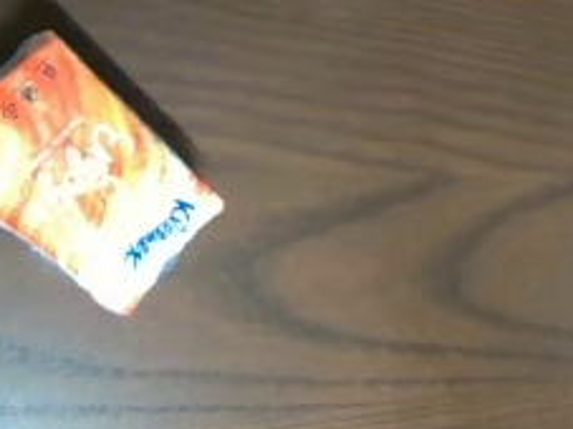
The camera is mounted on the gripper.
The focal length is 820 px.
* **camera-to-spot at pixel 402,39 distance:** 13in
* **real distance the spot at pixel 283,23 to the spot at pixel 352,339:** 5in
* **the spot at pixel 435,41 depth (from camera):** 13in
